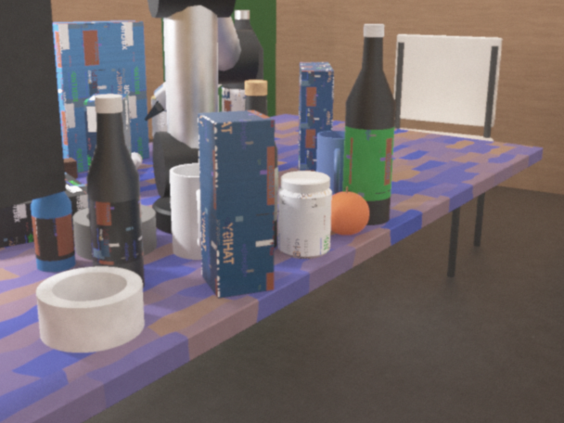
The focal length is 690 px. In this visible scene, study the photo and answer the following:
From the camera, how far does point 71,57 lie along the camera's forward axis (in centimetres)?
130.2

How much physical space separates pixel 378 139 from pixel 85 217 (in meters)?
0.438

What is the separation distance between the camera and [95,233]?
31.33 inches

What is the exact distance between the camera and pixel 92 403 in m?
0.629

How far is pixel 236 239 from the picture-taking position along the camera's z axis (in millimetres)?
796

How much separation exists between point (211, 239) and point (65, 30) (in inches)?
26.72

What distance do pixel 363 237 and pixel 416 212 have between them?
16.2cm

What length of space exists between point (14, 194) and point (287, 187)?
0.336 meters

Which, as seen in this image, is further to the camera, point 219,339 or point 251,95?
point 251,95

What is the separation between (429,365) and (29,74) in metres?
1.493

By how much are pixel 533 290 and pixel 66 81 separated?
1819 mm

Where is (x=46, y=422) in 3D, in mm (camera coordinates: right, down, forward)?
(-200, 179, 591)

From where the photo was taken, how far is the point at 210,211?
0.802 metres

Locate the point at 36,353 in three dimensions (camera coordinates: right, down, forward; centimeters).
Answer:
(-24.2, 14.0, 68.3)

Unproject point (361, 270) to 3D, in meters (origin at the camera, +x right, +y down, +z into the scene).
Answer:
(0.301, 0.223, 2.623)

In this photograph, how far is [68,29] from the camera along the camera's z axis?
128.3 cm

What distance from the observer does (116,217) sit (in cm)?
78.4

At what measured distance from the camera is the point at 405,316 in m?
2.249

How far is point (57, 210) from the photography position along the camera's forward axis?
2.824ft
